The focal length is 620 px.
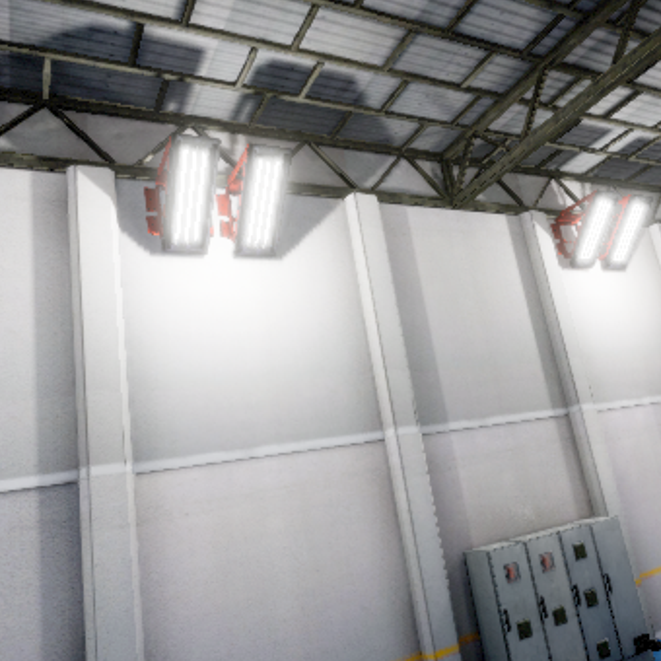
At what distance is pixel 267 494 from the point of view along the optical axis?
841 cm

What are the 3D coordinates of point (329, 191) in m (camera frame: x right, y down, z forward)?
(0.03, -2.31, 10.27)

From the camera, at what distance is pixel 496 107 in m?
10.2

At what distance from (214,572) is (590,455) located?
6.64 metres

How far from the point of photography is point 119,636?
7.10 meters

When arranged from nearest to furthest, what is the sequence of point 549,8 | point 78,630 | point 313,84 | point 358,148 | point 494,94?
point 78,630 < point 549,8 < point 313,84 < point 494,94 < point 358,148

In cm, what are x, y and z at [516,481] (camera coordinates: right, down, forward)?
(311, 248, 1010)

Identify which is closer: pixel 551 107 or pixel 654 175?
pixel 551 107

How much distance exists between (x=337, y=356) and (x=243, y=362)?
144cm

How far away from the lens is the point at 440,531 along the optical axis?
9.27 metres

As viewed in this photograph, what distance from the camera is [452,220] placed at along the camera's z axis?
11.2 m

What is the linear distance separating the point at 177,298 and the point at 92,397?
5.74 feet

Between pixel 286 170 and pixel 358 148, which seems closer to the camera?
pixel 286 170

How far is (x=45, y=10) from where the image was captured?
7416 mm

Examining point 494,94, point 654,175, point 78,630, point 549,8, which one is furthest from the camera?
point 654,175

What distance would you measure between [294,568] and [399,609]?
166cm

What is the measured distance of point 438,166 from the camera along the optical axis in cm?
1155

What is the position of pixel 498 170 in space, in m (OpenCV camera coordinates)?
(2.87, -2.72, 10.16)

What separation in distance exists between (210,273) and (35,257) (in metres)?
2.15

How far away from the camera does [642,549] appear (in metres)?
10.8

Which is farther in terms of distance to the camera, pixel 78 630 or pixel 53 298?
pixel 53 298

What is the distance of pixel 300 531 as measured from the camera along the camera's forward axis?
8.44 m

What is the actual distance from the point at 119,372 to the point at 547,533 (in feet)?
21.8
